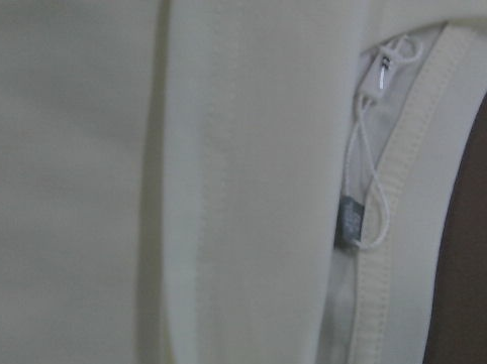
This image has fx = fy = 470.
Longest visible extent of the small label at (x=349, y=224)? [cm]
1.7cm.
